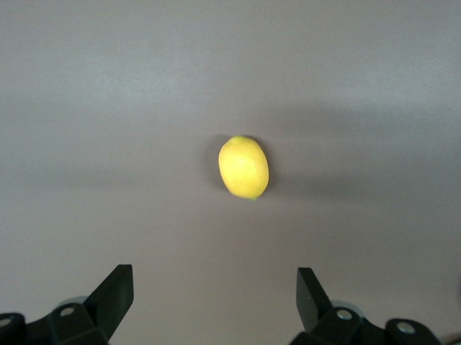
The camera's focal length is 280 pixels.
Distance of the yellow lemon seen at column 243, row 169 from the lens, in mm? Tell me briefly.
Around 339 millimeters.
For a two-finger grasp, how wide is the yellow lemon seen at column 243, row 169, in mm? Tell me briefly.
About 61 millimeters.
